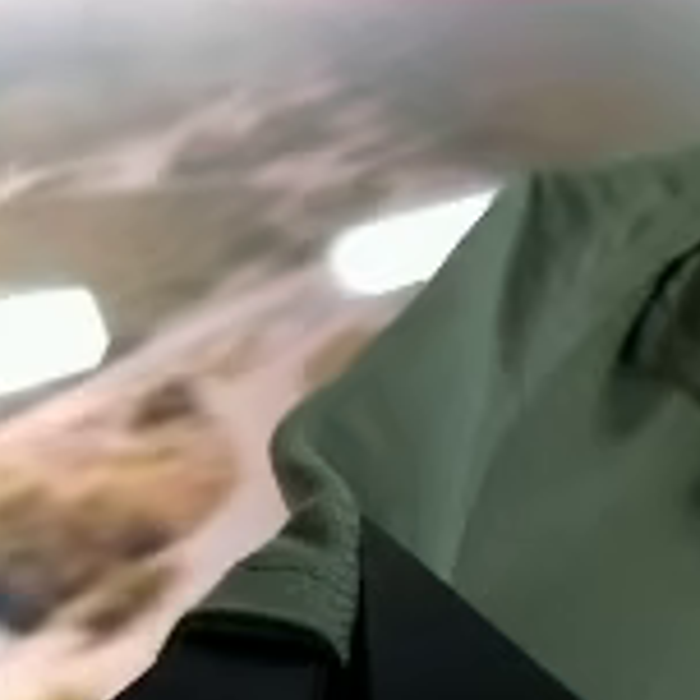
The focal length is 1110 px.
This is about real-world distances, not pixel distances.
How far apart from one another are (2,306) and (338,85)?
198 mm

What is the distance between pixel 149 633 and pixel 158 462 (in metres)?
0.058

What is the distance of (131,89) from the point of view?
0.413m

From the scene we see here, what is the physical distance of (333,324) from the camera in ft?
1.480

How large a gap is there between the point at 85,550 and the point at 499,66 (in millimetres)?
345

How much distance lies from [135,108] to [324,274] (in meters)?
0.100

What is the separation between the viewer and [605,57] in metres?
0.646

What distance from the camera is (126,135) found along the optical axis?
0.406 metres

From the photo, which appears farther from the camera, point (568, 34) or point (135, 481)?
point (568, 34)

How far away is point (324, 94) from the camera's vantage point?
0.482 meters

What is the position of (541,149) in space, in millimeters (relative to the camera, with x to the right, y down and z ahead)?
(99, -104, 580)

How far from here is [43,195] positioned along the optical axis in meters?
0.377

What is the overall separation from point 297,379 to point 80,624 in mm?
130

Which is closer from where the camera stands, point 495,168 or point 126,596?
point 126,596

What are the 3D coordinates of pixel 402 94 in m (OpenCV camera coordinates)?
(0.024, -0.118, 0.517)

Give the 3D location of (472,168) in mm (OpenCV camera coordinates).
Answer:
(59, -88, 537)

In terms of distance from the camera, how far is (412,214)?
19.71 inches

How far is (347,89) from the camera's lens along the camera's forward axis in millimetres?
492

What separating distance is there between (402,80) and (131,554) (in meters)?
0.266

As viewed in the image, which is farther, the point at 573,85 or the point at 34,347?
the point at 573,85

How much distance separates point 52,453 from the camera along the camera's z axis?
0.355 meters
